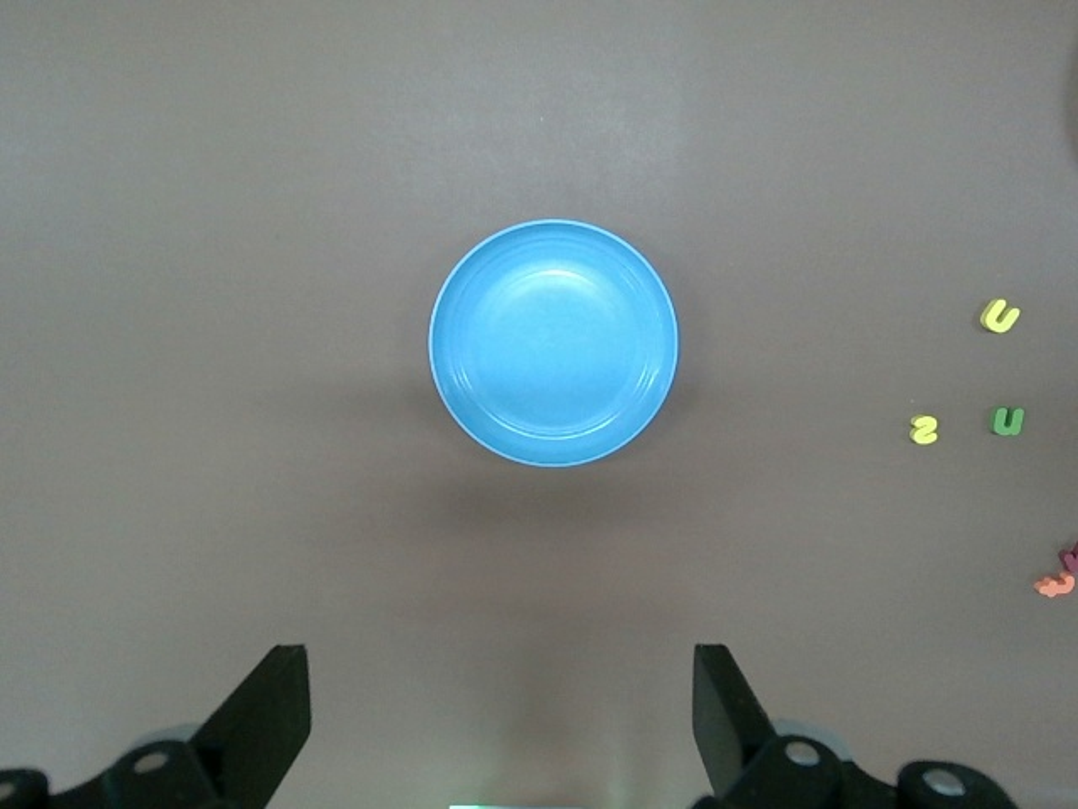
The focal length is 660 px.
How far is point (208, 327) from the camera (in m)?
0.54
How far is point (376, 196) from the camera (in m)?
0.51
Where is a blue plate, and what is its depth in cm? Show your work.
Pixel: (551, 321)
Edge pixels: (554, 219), (554, 466)
Apparent size = 466 - 219 = 247 px
True size ≈ 19.5 cm
Distance = focal length * true size / apparent size = 660 * 19.5 / 247 = 52.1 cm
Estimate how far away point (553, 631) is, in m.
0.60
